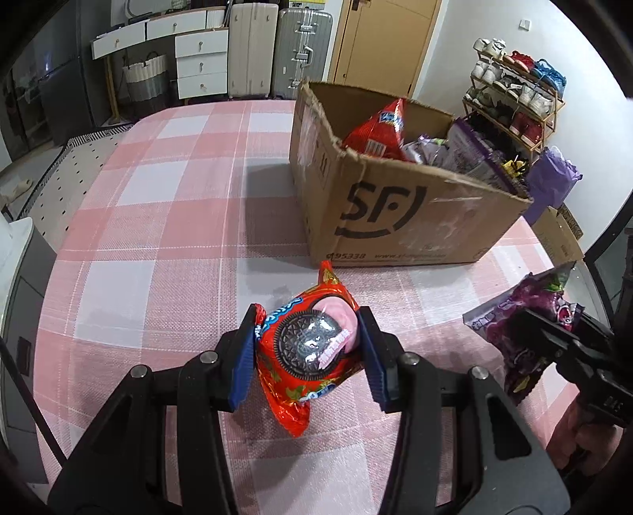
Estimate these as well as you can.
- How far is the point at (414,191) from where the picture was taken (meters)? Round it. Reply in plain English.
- Around 0.14 m.
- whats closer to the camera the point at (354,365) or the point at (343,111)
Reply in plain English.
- It looks like the point at (354,365) is nearer.
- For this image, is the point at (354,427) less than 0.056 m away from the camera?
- No.
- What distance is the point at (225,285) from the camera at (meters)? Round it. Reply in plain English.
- Maybe 0.18 m.
